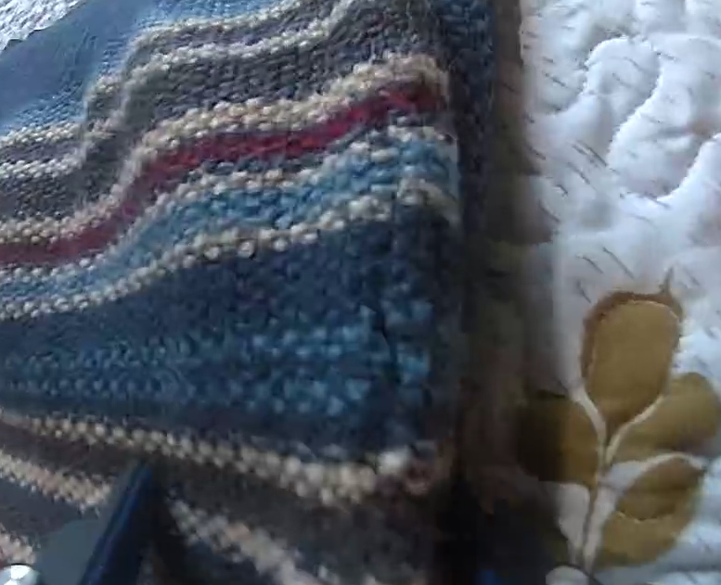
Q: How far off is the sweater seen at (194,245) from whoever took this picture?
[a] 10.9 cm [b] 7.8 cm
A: a
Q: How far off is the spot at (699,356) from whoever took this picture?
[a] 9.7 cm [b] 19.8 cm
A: a
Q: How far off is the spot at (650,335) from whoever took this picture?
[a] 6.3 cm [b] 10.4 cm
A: b
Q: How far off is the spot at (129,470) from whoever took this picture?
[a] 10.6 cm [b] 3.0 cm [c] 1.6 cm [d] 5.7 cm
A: a
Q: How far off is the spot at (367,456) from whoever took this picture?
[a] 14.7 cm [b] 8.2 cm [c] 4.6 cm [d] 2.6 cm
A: b
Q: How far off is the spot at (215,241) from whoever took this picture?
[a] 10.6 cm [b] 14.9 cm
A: a
